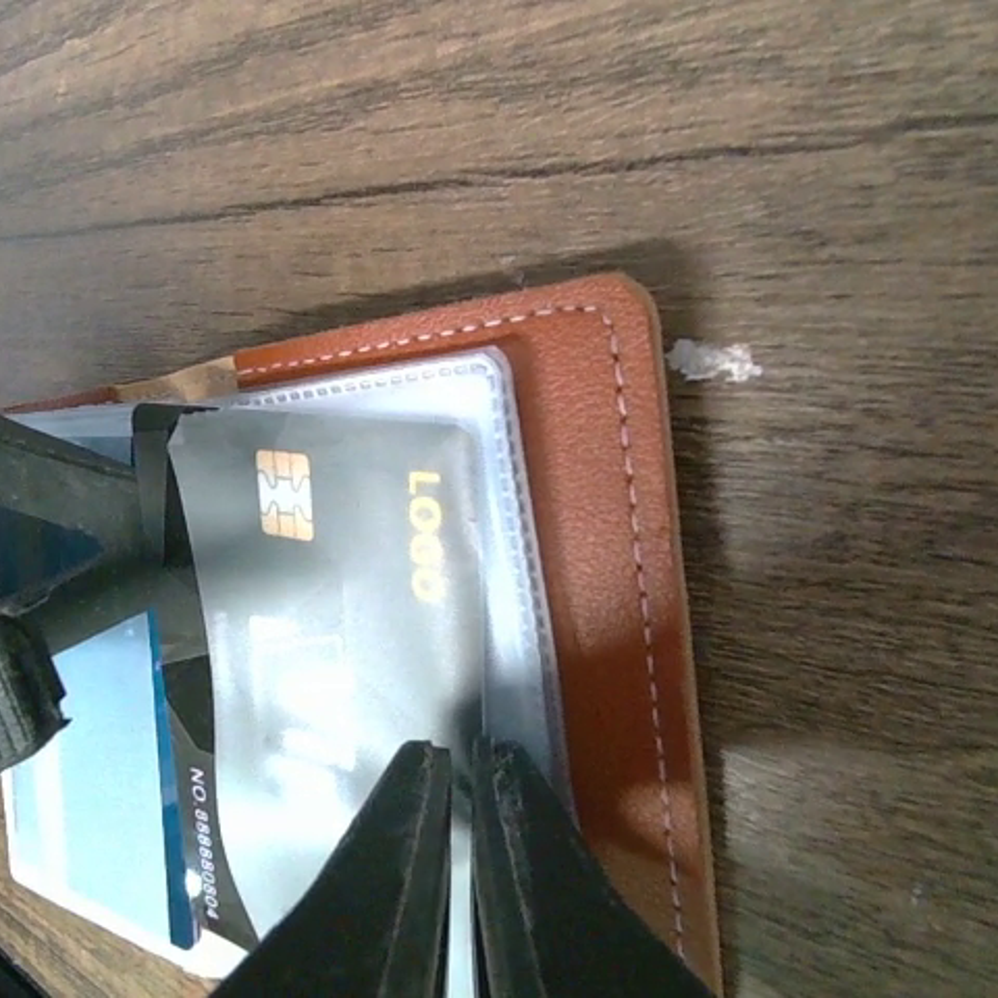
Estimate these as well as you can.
The end effector reaches the black Vip card at column 335, row 524 with its fingertips after moving 1.5cm to the left, 2.8cm up and 1.3cm forward.
The displacement from the fingertips to the card holder at column 581, row 342 in the end-effector frame is 1.1cm to the right, 5.2cm up and 0.8cm forward.
